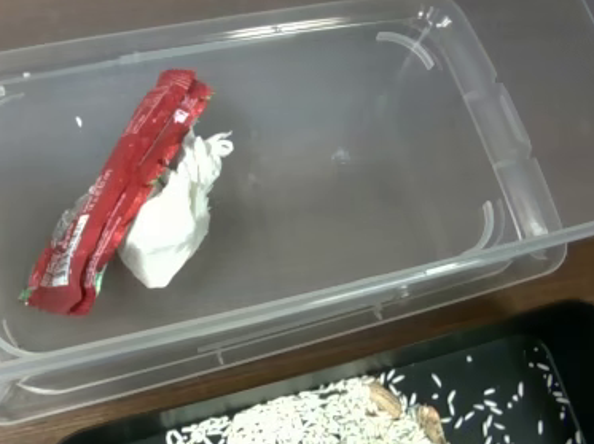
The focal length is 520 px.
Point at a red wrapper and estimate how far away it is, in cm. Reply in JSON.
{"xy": [62, 288], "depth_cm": 21.0}
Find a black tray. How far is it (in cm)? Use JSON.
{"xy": [561, 346], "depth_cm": 26.2}
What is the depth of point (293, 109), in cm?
29.0
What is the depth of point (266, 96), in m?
0.290
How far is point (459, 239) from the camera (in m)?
0.280
